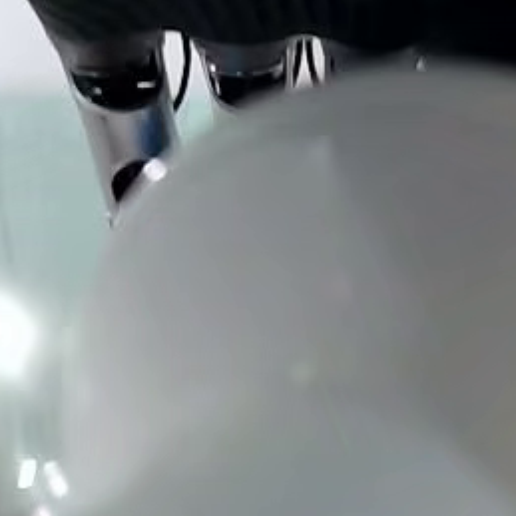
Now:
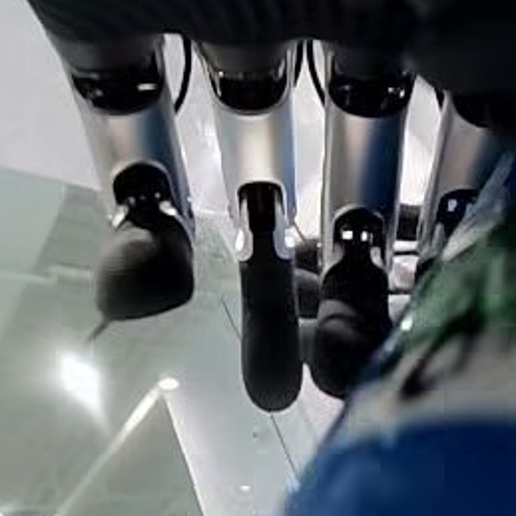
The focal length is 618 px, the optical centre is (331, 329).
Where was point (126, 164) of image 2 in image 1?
on the gripper
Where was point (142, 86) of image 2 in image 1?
on the gripper
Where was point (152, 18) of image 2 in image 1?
on the gripper
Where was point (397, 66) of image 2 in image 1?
on the gripper
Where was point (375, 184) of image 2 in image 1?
moved
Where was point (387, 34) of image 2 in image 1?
on the gripper
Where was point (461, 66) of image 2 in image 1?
on the gripper
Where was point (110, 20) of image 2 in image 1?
on the gripper
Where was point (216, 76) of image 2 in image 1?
on the gripper
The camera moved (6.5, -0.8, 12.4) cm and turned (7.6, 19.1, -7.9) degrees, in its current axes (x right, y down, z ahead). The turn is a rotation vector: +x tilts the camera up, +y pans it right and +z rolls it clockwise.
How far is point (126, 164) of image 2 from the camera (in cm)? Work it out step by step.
Same point in image 1: it moves with the camera, so can't triangulate
Depth: about 12.3 cm
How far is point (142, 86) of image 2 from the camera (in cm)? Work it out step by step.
Same point in image 1: it moves with the camera, so can't triangulate
Depth: about 11.2 cm
